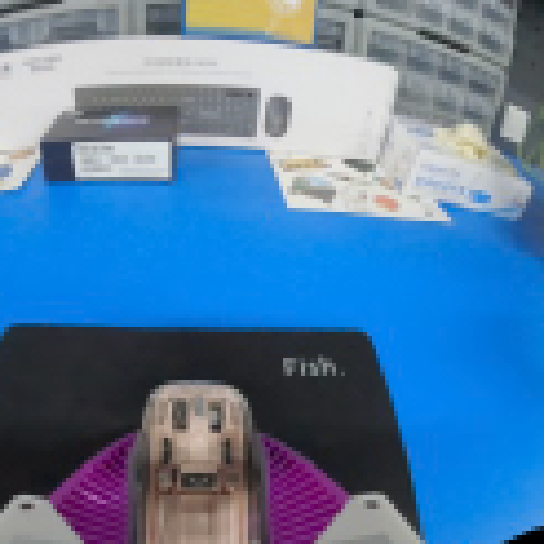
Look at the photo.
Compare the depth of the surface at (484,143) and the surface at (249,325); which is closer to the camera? Should be the surface at (249,325).
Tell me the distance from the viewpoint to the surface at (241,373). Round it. Somewhere near 9 inches.
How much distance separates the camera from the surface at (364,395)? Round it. 9 inches, roughly.
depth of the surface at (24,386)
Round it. About 8 inches from the camera.
